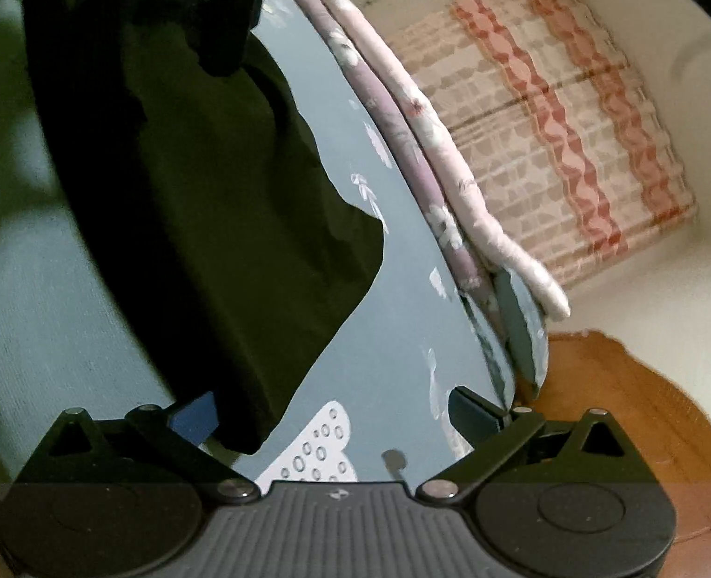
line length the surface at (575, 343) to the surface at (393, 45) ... 101.2 in
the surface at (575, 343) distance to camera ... 54.9 in
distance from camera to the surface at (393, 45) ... 92.5 in
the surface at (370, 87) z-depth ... 41.5 in
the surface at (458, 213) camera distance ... 42.3 in
